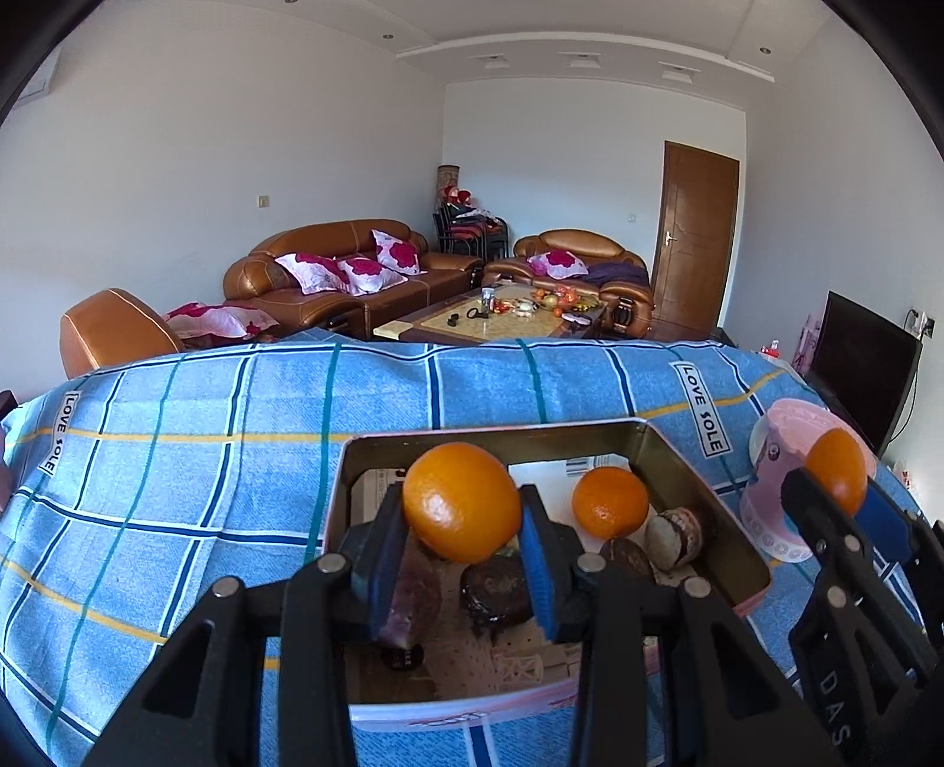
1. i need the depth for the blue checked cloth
That's 21.4 cm.
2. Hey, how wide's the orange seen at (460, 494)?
Something like 3.4 cm.
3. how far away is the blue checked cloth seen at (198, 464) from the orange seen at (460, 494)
I get 22.6 cm.
